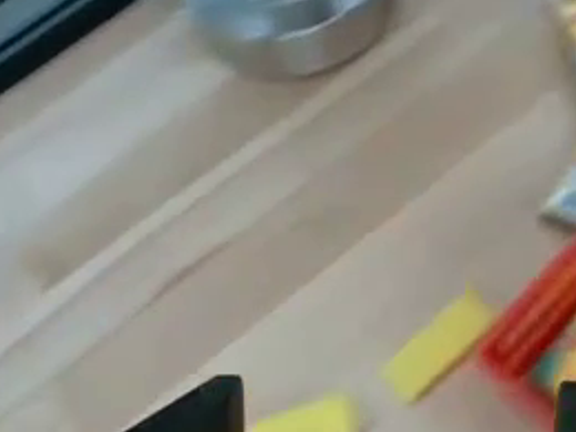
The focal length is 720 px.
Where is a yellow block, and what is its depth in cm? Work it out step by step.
Pixel: (444, 342)
Opposite edges: (394, 390), (482, 302)
Span in pixels = √((482 − 394)² + (390 − 302)²) = 124 px
Actual span ≈ 6.2 cm
Distance = focal length × actual span ÷ span in pixels = 720 × 6.2 ÷ 124 = 36.0 cm
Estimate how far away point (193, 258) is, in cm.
39.6
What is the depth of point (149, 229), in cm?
40.7
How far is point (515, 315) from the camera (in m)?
0.302
